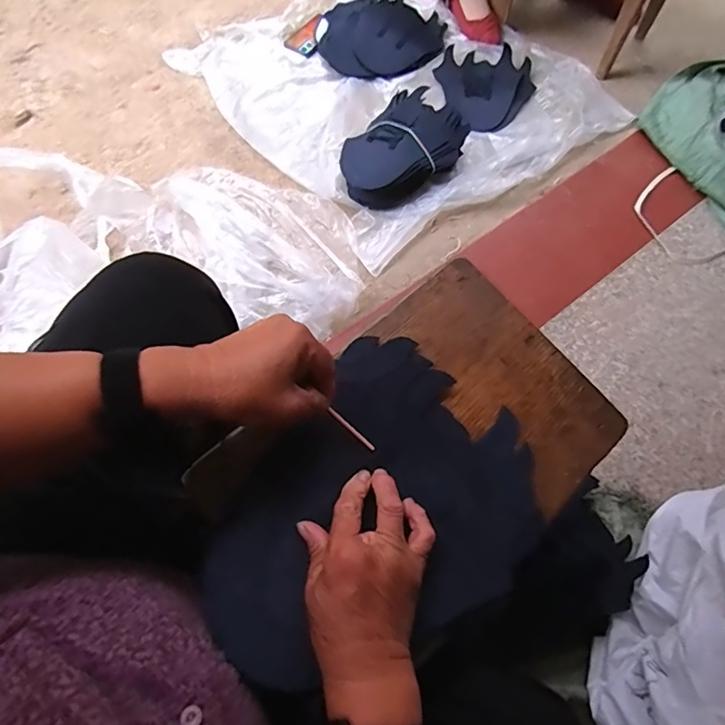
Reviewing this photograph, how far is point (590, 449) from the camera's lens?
450 mm

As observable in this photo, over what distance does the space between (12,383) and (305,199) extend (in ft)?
2.790

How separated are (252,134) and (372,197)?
336mm

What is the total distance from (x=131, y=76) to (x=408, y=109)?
2.176 ft

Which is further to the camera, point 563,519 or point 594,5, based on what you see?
point 594,5

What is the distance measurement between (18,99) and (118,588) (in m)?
1.237

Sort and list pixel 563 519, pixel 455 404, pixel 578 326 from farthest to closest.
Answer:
pixel 578 326, pixel 563 519, pixel 455 404

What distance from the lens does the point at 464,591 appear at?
0.383 m

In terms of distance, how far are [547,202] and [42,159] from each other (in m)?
0.937

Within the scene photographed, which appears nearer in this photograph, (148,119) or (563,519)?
(563,519)

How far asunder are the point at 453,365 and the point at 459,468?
0.093m

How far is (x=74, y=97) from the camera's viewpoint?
1114mm

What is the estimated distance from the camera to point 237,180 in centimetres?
104.8

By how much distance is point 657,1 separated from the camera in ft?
4.154

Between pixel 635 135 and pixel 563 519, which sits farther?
pixel 635 135

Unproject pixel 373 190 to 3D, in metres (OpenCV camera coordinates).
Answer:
(0.023, -0.347, 1.004)

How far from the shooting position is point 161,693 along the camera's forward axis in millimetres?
288

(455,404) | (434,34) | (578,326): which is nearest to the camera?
(455,404)

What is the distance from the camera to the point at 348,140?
3.339ft

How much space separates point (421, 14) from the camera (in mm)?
1265

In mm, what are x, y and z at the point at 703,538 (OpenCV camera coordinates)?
(502, 258, 732)

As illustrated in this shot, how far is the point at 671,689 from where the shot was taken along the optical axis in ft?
2.149

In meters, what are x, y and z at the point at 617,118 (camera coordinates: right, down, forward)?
(0.600, -0.575, 1.171)
